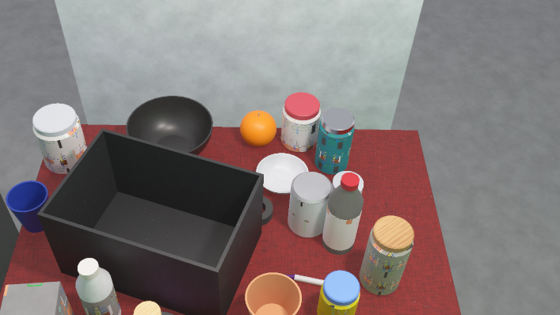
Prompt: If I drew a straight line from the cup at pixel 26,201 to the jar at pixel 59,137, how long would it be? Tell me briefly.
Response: Straight line: 5.2in.

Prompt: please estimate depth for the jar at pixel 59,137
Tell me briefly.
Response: 44.9in, roughly.

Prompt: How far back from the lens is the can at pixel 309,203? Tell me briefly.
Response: Roughly 41.7in.

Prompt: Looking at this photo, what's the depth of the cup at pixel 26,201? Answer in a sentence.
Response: That's 44.2in.

